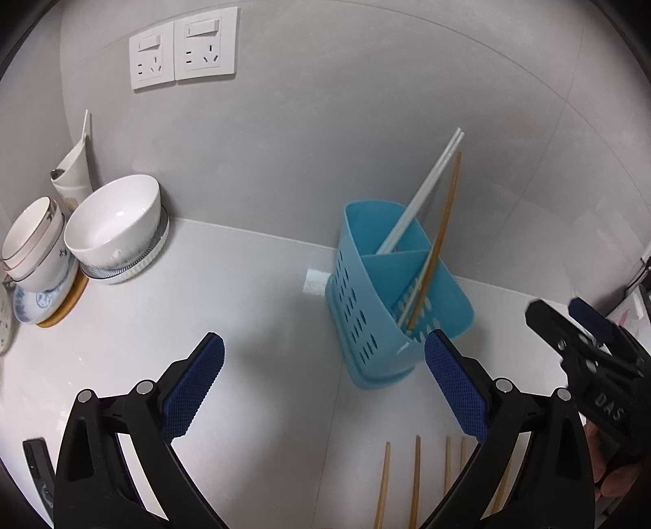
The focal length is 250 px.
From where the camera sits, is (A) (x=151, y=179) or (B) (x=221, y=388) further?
(A) (x=151, y=179)

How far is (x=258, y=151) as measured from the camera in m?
0.279

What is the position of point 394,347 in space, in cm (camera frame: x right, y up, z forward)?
(5.3, -5.8, 17.3)

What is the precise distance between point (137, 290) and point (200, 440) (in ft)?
0.734

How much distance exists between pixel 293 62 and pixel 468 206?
0.275m

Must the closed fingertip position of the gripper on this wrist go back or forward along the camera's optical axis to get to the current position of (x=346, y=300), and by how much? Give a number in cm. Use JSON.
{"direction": "forward", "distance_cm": 12.4}

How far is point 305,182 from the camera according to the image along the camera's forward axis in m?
0.306

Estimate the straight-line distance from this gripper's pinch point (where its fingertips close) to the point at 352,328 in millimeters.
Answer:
126

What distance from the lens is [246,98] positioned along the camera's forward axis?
226 mm

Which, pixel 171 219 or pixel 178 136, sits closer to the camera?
pixel 178 136

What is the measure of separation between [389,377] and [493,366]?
0.187 m

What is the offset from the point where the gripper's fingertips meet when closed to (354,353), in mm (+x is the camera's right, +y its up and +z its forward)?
(34, -55, 123)

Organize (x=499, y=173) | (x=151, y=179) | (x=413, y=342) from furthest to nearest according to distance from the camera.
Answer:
(x=151, y=179) > (x=499, y=173) > (x=413, y=342)

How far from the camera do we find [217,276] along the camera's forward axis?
0.324 meters

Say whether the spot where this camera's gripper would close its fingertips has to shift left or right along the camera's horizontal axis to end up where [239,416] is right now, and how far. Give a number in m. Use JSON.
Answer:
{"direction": "left", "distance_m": 0.086}

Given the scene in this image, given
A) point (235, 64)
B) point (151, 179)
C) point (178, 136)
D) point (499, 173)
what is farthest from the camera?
point (151, 179)

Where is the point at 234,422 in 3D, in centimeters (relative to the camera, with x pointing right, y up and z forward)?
(-9.1, -15.8, 21.0)

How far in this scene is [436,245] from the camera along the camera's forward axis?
21.2 cm

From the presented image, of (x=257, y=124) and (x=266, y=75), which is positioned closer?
(x=266, y=75)

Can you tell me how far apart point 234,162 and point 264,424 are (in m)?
0.316

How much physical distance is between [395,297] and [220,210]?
11.26 inches

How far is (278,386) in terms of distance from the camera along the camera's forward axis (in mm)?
245

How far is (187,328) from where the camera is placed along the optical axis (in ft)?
0.880

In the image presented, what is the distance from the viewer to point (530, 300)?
37.2 cm

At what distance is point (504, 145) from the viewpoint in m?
0.208

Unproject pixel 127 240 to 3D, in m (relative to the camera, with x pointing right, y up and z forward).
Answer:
(-0.256, 0.037, 0.253)

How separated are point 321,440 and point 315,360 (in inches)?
3.67
